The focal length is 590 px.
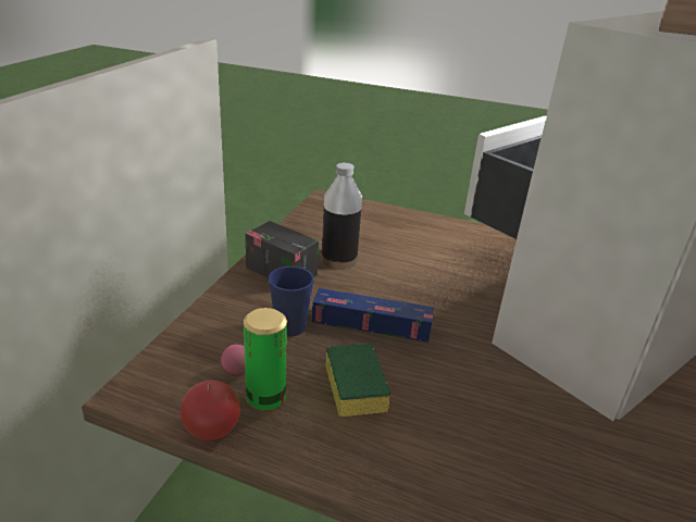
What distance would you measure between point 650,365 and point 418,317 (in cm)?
31.6

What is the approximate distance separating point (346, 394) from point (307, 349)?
0.475 ft

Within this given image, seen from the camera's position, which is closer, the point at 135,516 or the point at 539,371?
the point at 539,371

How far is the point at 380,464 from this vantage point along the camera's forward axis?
0.71m

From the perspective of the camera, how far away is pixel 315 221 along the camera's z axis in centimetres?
124.8

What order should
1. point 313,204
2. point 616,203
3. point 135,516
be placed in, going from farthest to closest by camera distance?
point 135,516
point 313,204
point 616,203

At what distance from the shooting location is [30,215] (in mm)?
927

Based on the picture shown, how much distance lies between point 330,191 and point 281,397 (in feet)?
1.32

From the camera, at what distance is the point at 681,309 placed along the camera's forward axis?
0.76 meters

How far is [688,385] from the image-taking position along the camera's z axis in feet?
2.87

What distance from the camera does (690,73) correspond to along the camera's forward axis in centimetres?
60.9

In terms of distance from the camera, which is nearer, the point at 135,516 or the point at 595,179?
the point at 595,179

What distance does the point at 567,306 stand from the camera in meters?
0.80

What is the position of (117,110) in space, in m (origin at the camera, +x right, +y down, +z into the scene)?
(-0.424, -0.277, 1.063)

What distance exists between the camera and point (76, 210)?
3.350ft

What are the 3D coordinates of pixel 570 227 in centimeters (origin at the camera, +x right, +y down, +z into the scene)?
(28.3, -4.2, 76.4)

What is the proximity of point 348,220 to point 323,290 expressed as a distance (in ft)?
0.50
